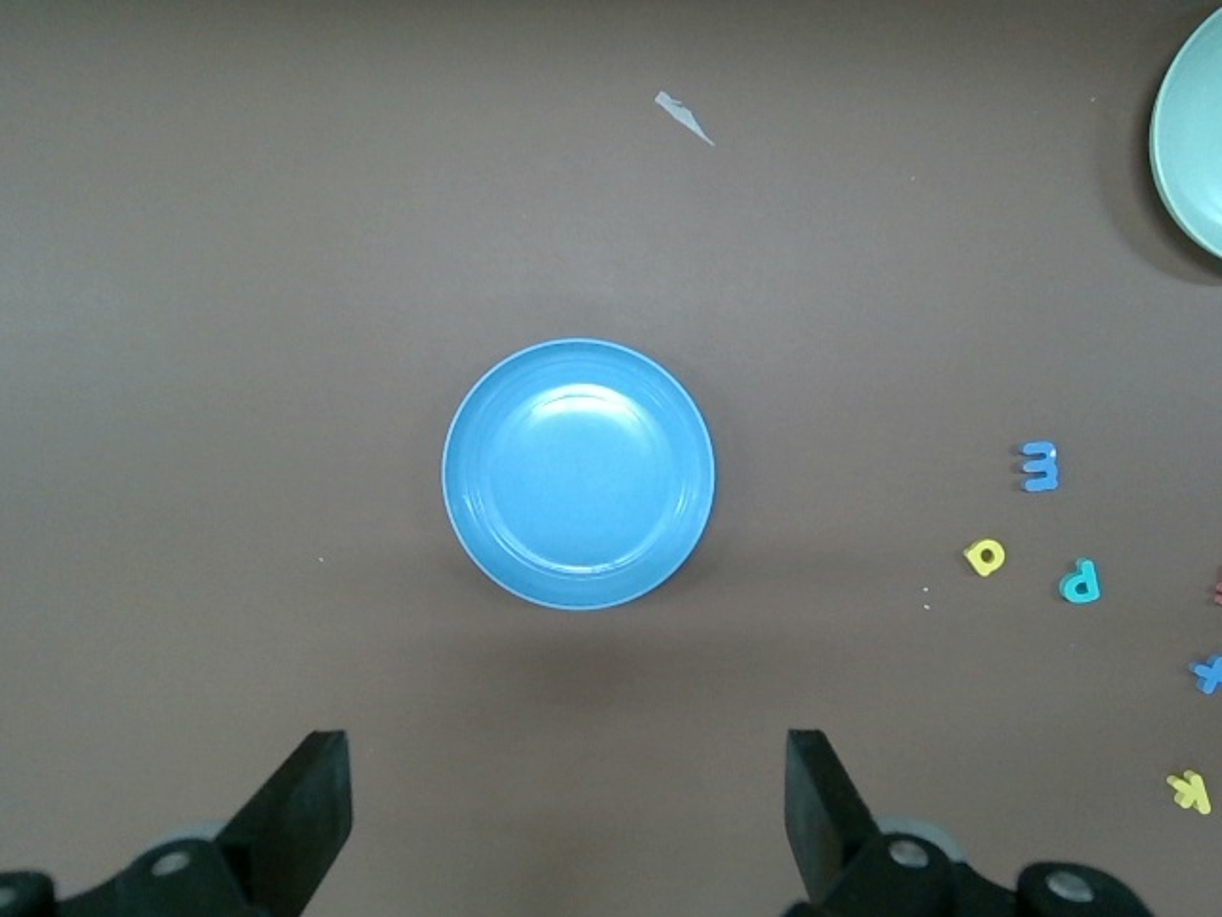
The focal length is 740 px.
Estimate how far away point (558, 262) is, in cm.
54.6
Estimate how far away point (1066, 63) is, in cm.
52.5
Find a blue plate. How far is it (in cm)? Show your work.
Position in the image: (579, 474)
Edge pixels: (442, 474), (715, 474)
Apparent size = 715 - 442 = 273 px
Real size: about 19.7 cm
Distance = focal length * real size / apparent size = 740 * 19.7 / 273 = 53.4 cm
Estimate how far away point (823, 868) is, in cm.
12.4
